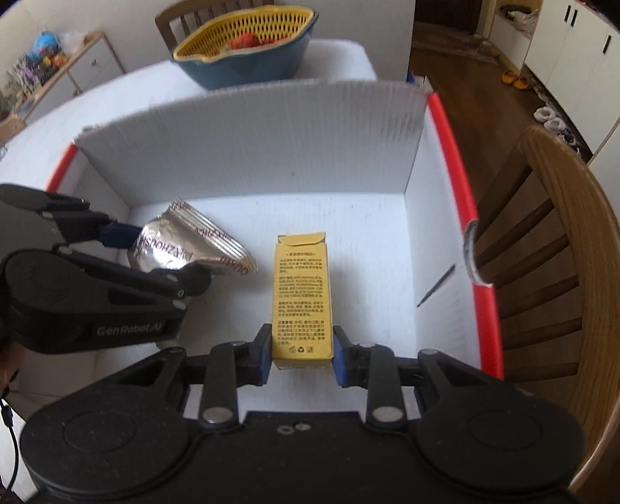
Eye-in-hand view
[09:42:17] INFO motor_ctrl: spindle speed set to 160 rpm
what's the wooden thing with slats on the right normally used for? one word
sitting
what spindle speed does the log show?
the log shows a spindle speed of 160 rpm.
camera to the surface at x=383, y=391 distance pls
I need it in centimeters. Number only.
6.7
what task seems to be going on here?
two grippers seem to be picking up or placing small packages in an open box.
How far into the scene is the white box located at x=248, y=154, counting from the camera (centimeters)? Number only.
19.4
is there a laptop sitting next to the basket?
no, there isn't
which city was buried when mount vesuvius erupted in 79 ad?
pompeii was buried by the eruption, along with nearby towns like herculaneum.
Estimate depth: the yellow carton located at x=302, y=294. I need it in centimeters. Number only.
13.0
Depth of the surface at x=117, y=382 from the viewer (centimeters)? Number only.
6.3
